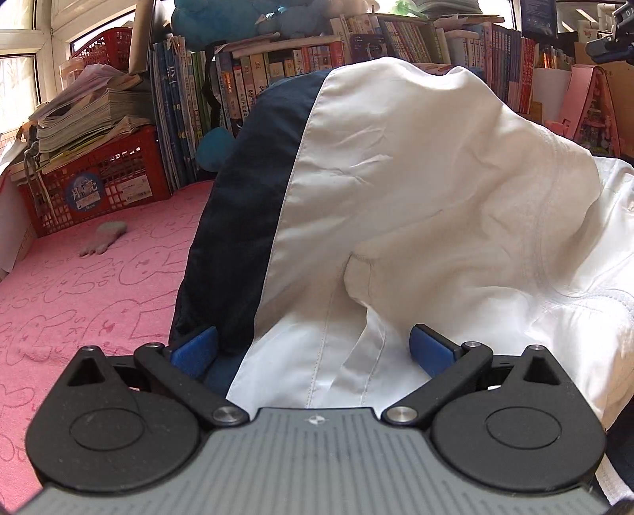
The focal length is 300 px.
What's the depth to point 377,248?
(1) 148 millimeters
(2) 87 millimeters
1
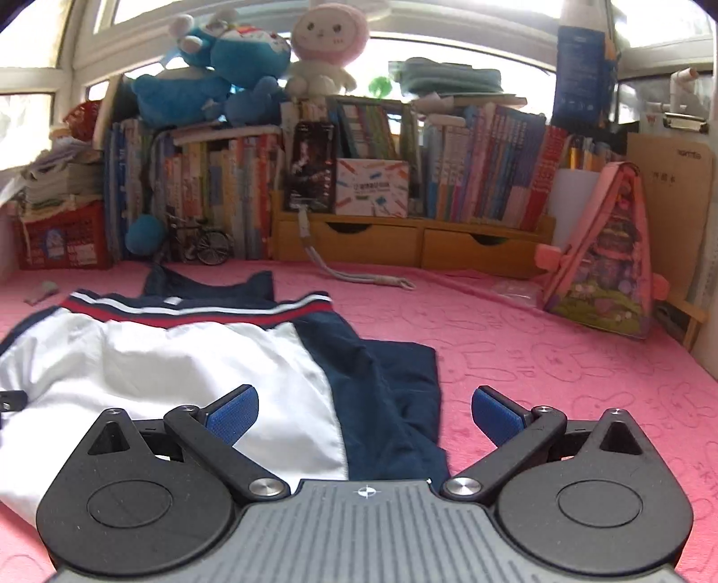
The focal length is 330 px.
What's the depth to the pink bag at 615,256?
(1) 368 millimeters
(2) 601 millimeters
1
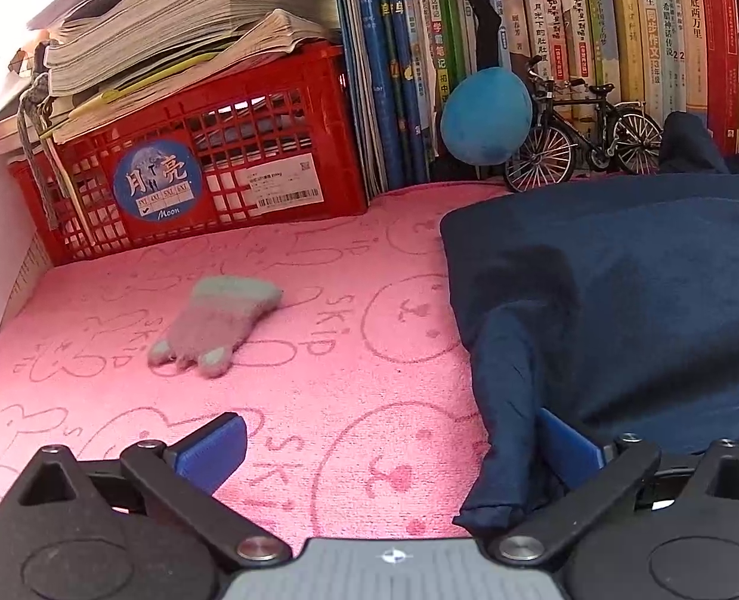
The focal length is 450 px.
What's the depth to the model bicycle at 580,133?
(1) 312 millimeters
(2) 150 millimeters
1
